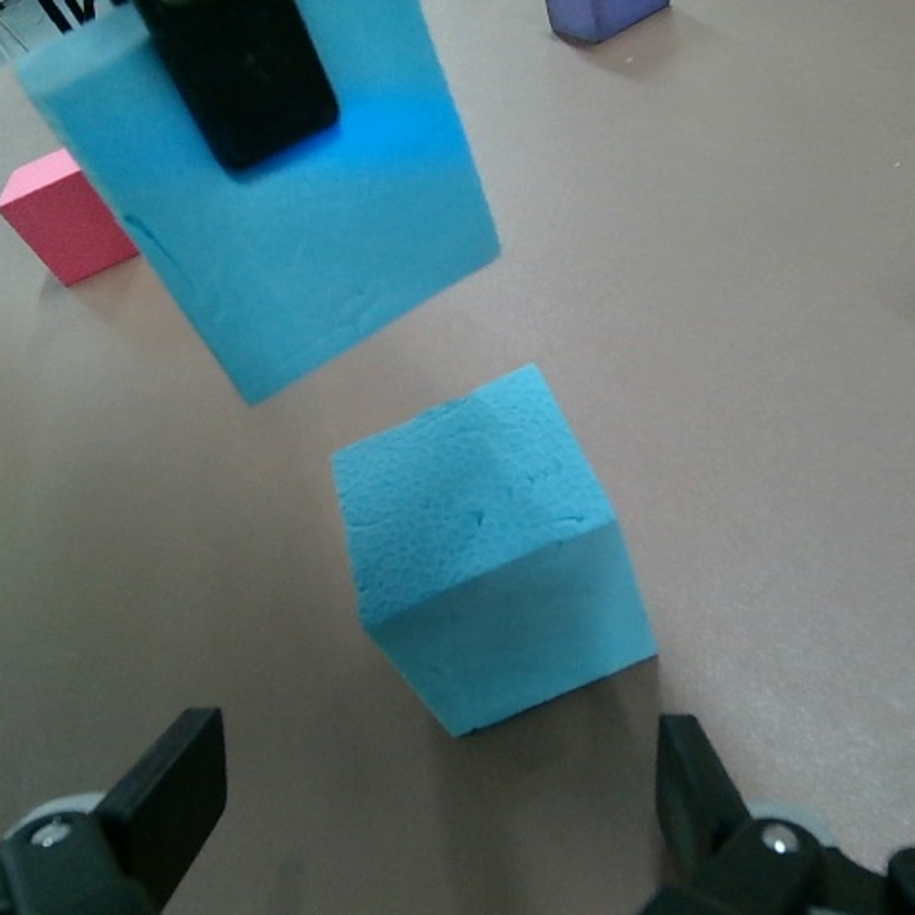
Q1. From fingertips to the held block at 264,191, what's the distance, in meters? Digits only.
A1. 0.116

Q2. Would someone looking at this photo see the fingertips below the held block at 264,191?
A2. yes

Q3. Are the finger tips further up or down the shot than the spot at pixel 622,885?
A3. up

